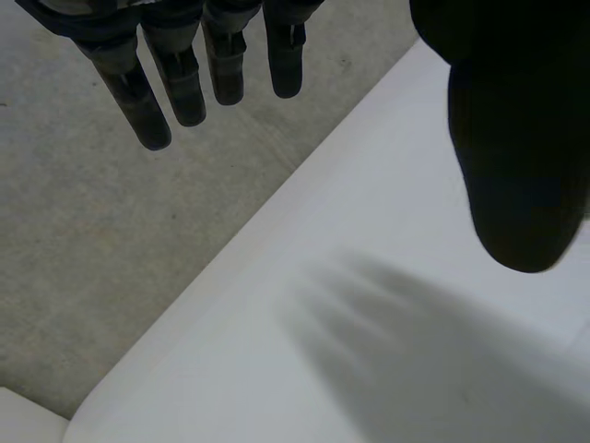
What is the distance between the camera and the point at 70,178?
1.795 ft

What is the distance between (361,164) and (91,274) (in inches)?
17.93

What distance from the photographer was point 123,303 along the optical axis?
1.970 ft

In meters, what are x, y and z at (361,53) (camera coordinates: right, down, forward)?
(0.126, -0.326, 0.689)

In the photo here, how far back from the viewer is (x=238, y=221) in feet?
2.134

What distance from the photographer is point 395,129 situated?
45.5 centimetres

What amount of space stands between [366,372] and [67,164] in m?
0.538

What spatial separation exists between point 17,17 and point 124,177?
0.821ft

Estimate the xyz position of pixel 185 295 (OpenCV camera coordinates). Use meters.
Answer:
(-0.183, 0.118, 0.601)

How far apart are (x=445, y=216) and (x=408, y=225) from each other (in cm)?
3.2

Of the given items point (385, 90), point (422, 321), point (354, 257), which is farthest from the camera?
point (385, 90)

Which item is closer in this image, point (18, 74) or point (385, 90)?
point (18, 74)

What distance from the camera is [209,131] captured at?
2.002ft

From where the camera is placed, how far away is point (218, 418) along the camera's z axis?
0.938 feet

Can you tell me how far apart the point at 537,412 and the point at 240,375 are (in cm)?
22.7

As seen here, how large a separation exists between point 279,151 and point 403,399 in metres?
0.529

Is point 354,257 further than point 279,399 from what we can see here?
Yes

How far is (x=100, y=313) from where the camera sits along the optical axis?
0.589 meters

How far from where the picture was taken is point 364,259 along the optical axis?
29.9cm

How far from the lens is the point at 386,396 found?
7.66 inches

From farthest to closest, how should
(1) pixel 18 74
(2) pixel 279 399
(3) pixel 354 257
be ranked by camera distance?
(1) pixel 18 74 > (3) pixel 354 257 > (2) pixel 279 399

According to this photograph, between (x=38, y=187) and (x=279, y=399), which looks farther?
(x=38, y=187)

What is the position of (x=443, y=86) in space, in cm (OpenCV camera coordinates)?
(18.2, -17.0, 44.3)
